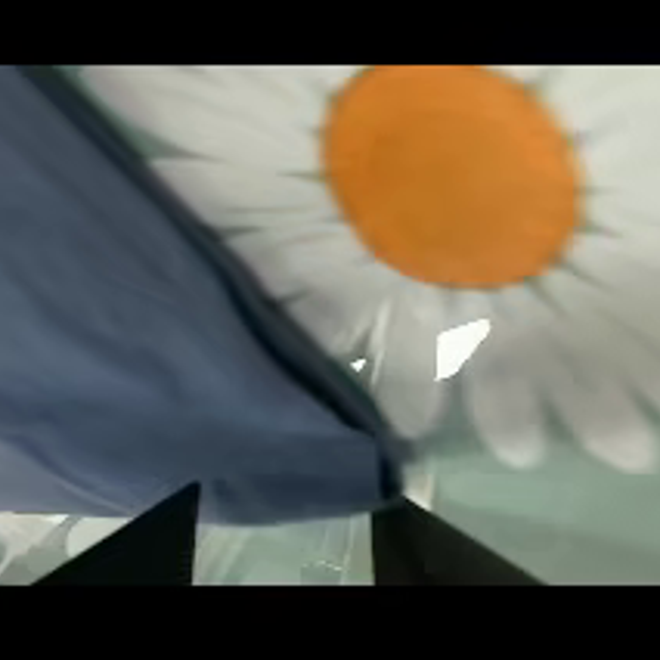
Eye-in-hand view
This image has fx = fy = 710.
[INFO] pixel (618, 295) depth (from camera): 124 millimetres
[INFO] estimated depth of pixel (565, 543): 181 millimetres
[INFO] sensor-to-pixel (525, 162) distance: 112 millimetres
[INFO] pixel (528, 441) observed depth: 159 millimetres
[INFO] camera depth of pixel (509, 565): 142 millimetres
